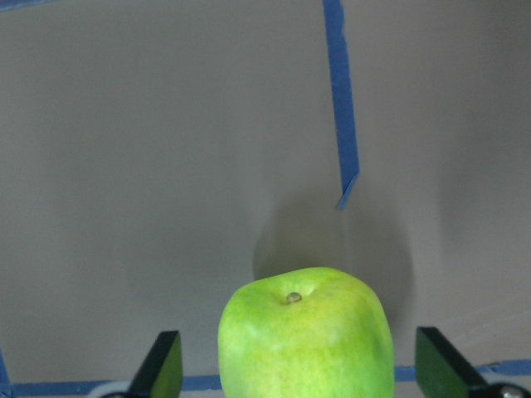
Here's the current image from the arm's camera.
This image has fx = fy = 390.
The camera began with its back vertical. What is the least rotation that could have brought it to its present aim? about 77°
